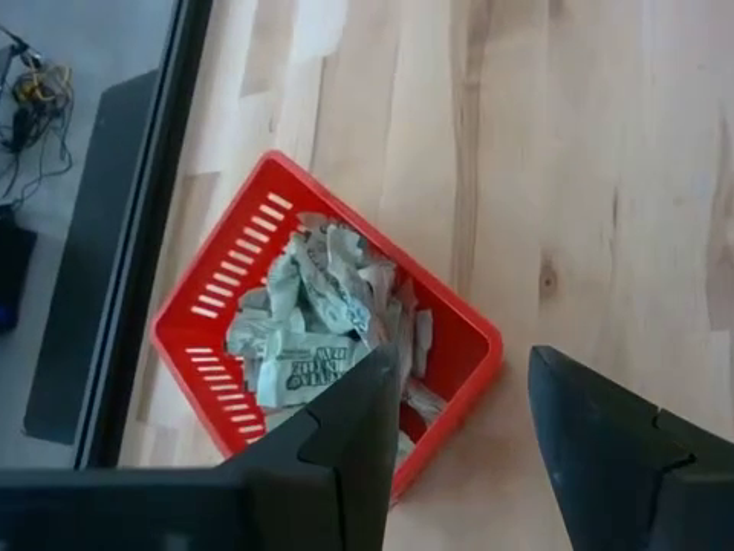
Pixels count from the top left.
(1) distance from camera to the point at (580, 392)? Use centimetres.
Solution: 7.7
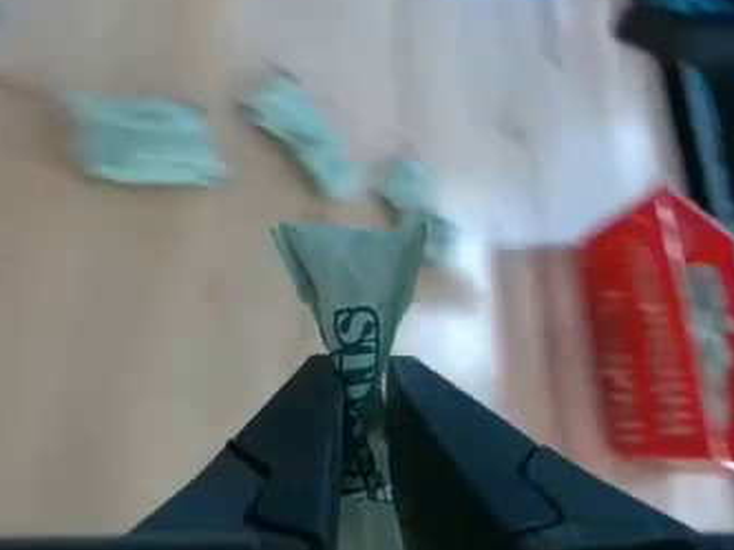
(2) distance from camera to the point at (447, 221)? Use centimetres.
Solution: 34.5
